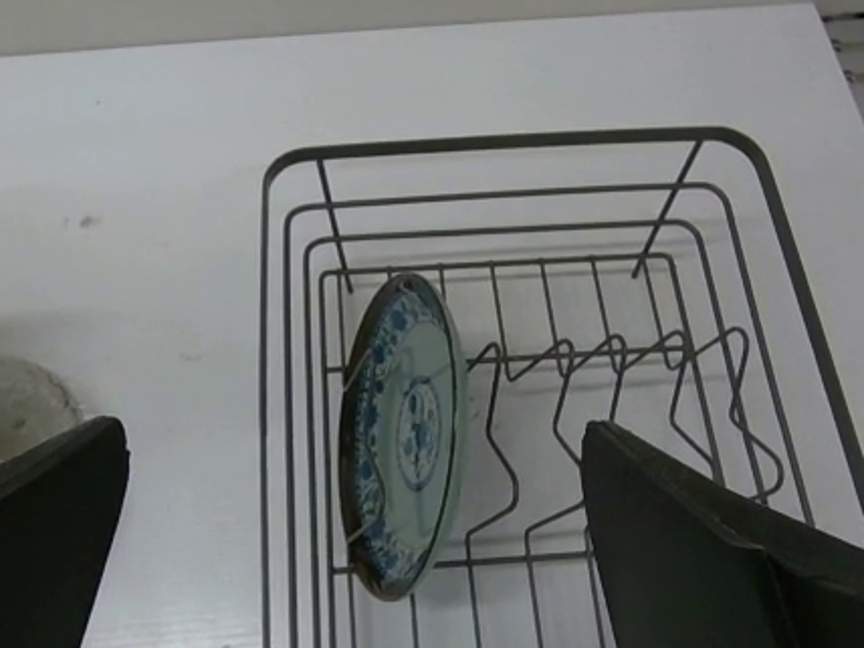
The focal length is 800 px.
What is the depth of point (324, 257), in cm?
49.6
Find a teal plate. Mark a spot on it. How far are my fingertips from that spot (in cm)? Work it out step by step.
Where the fingertips would meet: at (349, 439), depth ≈ 14.9 cm
Teal plate: at (400, 443), depth ≈ 38.7 cm
Ahead = object depth − fingertip depth = 38.7 − 14.9 = 23.8 cm
Right of the fingertips ≈ 1.5 cm
Down from the fingertips ≈ 3.2 cm
Total distance = √(ahead² + right² + down²) = √(23.8² + 1.5² + 3.2²) = 24.1 cm
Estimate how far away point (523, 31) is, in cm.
56.9
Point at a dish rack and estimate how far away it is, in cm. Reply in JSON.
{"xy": [602, 283], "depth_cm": 48.6}
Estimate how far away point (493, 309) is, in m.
0.479
